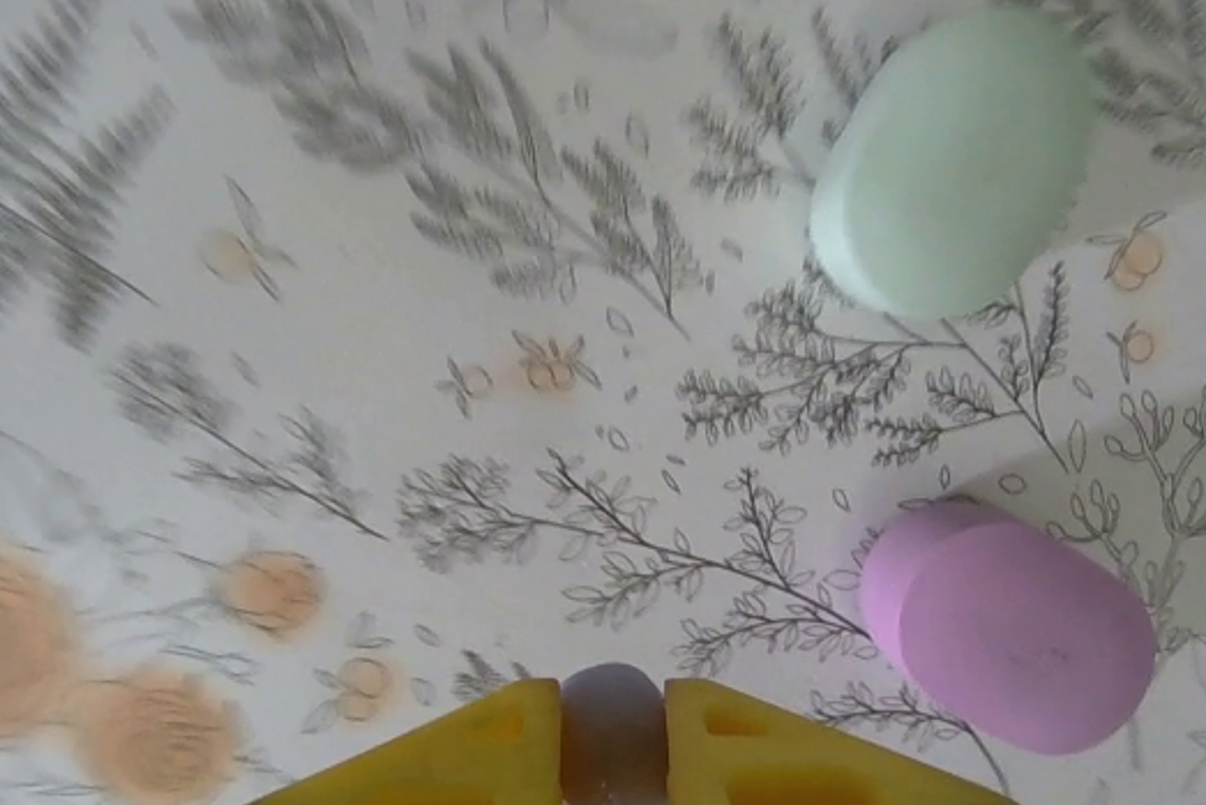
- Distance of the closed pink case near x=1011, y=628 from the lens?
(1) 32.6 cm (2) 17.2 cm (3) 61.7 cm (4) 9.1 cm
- 2
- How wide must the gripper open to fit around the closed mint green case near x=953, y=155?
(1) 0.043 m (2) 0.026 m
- 1
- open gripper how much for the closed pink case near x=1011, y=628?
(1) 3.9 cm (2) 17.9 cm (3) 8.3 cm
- 1
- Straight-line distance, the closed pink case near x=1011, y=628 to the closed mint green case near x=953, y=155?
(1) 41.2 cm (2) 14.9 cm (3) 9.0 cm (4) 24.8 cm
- 3
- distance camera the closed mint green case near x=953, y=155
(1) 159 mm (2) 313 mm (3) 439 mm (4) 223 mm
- 1
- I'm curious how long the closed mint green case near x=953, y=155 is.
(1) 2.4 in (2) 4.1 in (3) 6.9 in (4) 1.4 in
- 1
